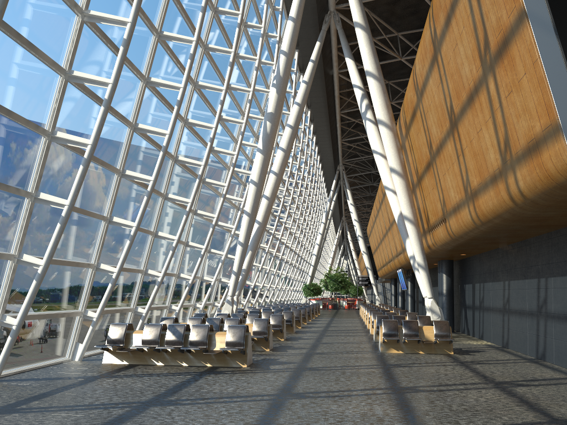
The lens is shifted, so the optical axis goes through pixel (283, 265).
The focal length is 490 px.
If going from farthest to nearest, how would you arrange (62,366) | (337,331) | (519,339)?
(337,331) → (519,339) → (62,366)

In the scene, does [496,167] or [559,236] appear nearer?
[496,167]

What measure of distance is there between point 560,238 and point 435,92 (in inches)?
172

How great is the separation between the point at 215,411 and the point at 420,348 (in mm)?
8033

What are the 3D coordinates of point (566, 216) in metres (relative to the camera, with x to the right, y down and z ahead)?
(5.23, -0.91, 9.04)

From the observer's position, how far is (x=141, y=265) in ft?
45.1

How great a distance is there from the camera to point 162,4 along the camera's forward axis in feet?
37.1

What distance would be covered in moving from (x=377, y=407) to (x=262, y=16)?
54.8 ft

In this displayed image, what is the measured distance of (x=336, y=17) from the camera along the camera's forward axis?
22245mm

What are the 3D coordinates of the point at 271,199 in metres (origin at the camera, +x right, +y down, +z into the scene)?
(-0.52, -2.73, 20.18)

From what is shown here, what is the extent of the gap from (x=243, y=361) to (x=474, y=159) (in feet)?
20.9

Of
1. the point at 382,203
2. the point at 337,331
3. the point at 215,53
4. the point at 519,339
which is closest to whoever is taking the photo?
the point at 519,339

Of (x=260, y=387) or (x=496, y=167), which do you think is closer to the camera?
(x=260, y=387)

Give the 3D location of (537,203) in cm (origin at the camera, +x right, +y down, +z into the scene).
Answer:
(421, -103, 808)

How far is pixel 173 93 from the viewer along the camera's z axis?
1301 cm

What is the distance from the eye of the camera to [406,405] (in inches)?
270

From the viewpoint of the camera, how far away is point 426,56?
38.0ft

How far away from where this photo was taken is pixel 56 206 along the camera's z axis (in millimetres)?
8505

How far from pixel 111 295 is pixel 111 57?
5.68 meters

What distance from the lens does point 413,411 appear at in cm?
651

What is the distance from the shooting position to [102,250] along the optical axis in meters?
11.5

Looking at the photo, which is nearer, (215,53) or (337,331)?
(215,53)

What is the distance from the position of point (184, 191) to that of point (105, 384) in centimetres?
841
